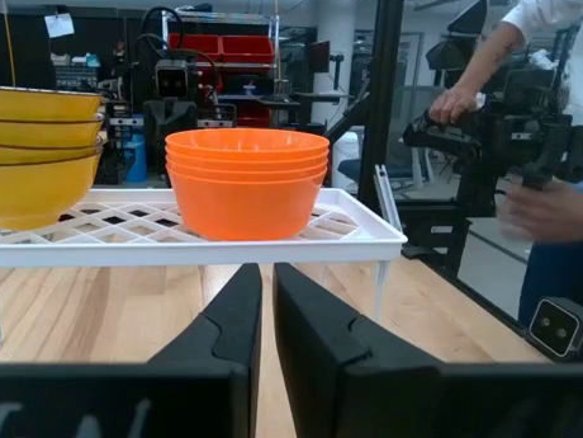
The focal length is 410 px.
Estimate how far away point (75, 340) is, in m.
0.410
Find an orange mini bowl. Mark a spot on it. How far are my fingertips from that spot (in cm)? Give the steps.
Where the fingertips would meet: at (269, 285), depth ≈ 11.0 cm
Orange mini bowl: at (257, 140), depth ≈ 35.0 cm
Ahead = object depth - fingertip depth = 35.0 - 11.0 = 24.0 cm
Right of the fingertips ≈ 1.2 cm
Down from the fingertips ≈ -8.1 cm
Total distance = √(ahead² + right² + down²) = √(24.0² + 1.2² + (-8.1)²) = 25.4 cm
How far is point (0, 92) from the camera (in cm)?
23.1
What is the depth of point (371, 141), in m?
0.772
